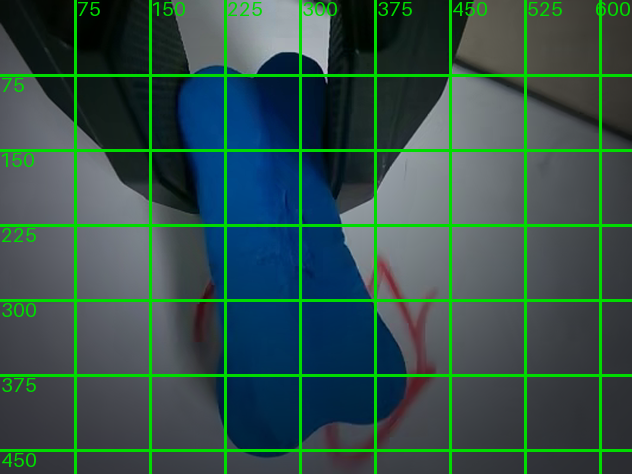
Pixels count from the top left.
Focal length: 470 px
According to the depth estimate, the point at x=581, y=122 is 170 millimeters from the camera.
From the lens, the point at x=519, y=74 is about 162 millimeters away.
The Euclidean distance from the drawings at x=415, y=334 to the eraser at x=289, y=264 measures 51 millimeters.
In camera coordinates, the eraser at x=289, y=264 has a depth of 80 millimeters.
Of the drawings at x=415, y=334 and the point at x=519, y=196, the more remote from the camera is the point at x=519, y=196.
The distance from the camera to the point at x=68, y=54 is 62 millimeters.
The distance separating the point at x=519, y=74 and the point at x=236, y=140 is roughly 125 millimeters.
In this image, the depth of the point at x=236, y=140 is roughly 80 millimeters.
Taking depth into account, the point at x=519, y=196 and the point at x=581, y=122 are 50 millimeters apart.
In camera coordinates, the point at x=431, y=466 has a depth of 104 millimeters.
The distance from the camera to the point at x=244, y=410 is 81 millimeters.
